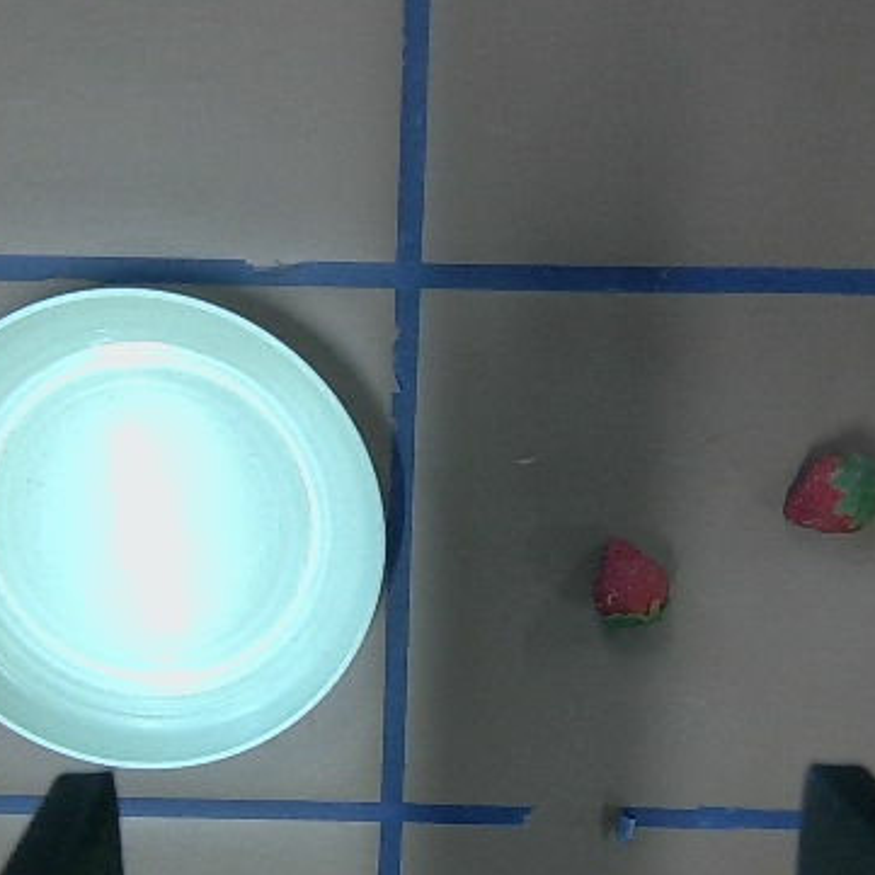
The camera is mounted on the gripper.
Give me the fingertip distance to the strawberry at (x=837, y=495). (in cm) 32.6 cm away.
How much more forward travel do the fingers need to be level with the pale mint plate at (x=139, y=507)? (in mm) Around 304 mm forward.
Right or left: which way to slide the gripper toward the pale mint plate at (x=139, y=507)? Left for the pale mint plate at (x=139, y=507).
